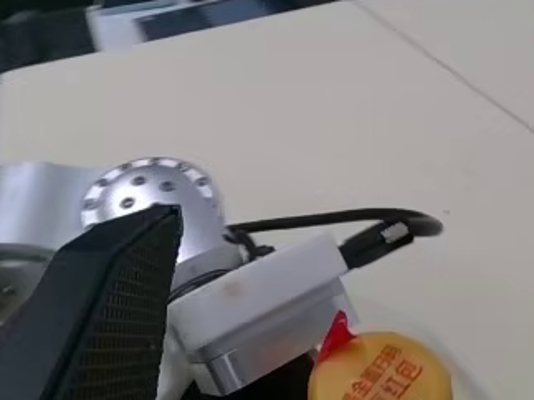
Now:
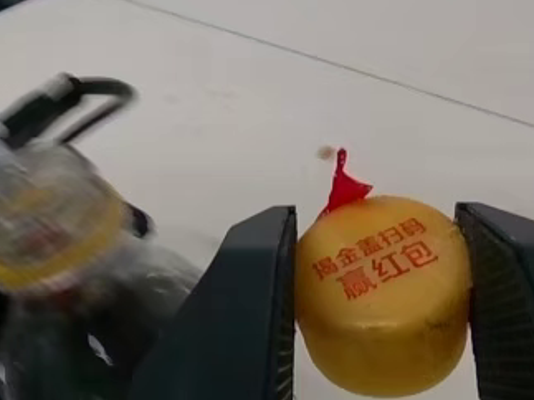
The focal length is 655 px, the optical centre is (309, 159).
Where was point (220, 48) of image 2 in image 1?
[487, 124]
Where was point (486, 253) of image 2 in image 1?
on the gripper
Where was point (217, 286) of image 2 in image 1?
on the gripper
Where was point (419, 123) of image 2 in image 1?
out of view
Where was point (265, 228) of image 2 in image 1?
on the gripper
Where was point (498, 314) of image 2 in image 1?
on the gripper
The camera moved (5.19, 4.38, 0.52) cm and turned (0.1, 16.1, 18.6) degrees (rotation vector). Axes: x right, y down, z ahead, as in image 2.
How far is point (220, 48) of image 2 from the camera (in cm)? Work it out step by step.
In image 1: (487, 124)
Lens distortion: small
Without the rotation = (487, 124) rotated by (-0.1, -16.1, -18.6) degrees = (282, 102)
Shift in x = 282 − 220 = 62 px
Pixels from centre = 282 − 309 = -27 px
Depth = (focal length × move right − pixels from centre × move ahead) ÷ shift = (655 × 5.19 − (-27) × 0.52) ÷ 62 = (3399.45 − (-14.04)) ÷ 62 = 3413.49 ÷ 62 = 55.1 cm
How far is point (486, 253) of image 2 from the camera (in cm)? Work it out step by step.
In image 1: it moves with the camera, so can't triangulate
Depth ≈ 8.5 cm
